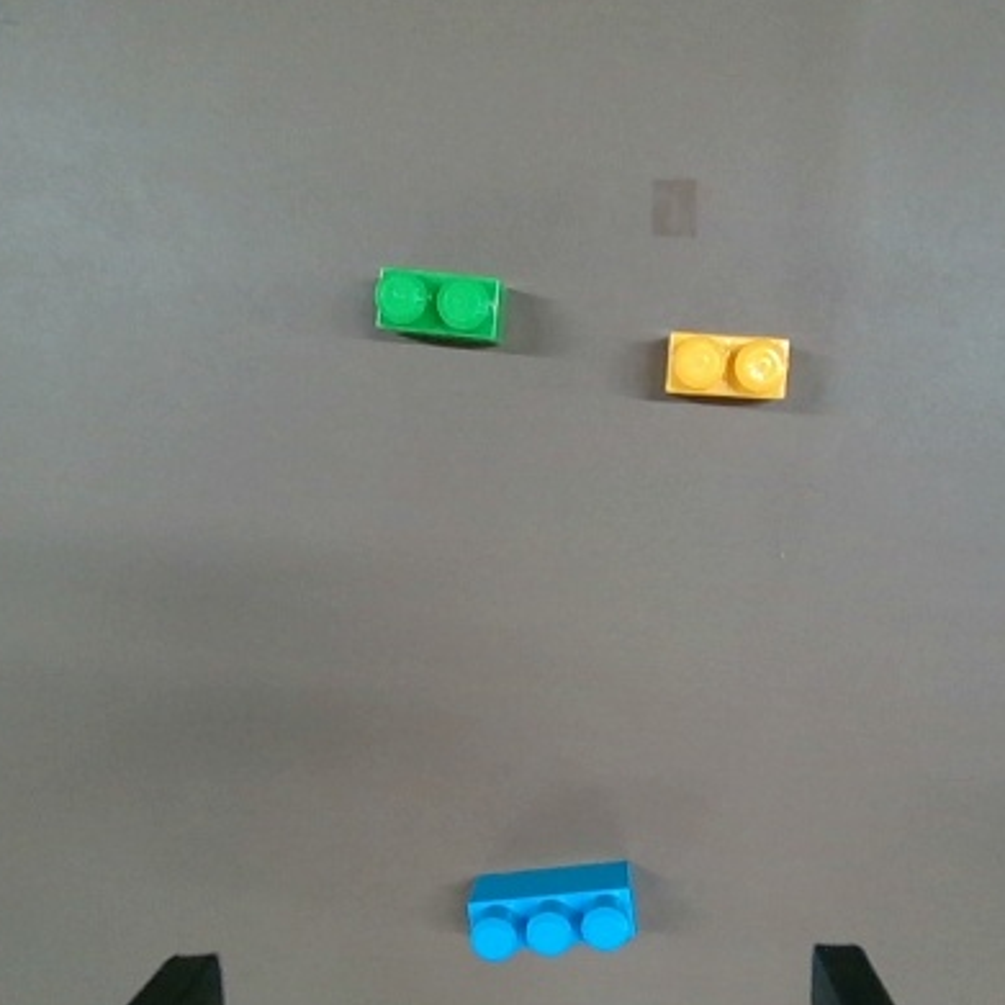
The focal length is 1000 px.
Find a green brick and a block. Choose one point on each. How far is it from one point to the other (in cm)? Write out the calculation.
Green brick: at (415, 299), depth ≈ 50.6 cm
Block: at (541, 908), depth ≈ 56.8 cm
Offset across the image ≈ 33.5 cm
Depth offset = 56.8 - 50.6 = 6.2 cm
Straight-line distance = √(offset across the image² + depth offset²) = √(33.5² + 6.2²) = 34.1 cm
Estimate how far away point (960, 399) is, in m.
0.55
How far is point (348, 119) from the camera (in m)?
0.53
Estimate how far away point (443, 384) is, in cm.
55.8
